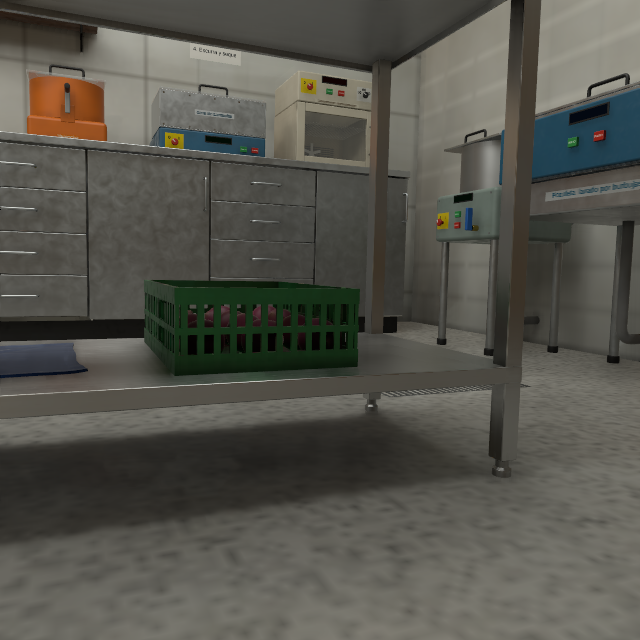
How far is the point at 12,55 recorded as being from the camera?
9.898ft

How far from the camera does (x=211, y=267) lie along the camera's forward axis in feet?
9.305

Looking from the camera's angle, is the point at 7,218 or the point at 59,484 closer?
the point at 59,484

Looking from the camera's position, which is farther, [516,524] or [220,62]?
[220,62]

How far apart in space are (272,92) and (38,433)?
286.2 centimetres

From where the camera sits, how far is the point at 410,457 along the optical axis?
1132 millimetres

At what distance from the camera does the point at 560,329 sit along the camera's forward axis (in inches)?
111.91

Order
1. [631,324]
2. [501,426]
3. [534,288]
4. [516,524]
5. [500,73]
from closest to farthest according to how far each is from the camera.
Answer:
[516,524]
[501,426]
[631,324]
[534,288]
[500,73]

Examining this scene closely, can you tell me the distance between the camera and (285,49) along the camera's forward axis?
4.474 ft

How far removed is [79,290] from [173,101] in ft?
3.384

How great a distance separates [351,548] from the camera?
75.9 centimetres

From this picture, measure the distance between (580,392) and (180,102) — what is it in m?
2.243

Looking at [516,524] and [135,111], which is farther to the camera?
[135,111]

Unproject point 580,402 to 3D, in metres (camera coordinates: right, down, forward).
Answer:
(0.737, 0.234, 1.649)

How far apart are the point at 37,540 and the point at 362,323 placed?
2589 mm

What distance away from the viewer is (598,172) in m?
1.784

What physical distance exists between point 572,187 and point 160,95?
6.440 feet

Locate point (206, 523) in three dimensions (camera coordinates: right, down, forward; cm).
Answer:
(-16.0, 28.7, 82.2)

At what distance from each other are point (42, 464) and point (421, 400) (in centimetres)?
97.6

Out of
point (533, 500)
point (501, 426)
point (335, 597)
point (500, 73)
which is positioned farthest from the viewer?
point (500, 73)

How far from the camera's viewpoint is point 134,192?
2.668 metres

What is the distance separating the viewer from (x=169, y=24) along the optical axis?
1.236 m

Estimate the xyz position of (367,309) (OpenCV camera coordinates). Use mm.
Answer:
(121, -27, 1480)
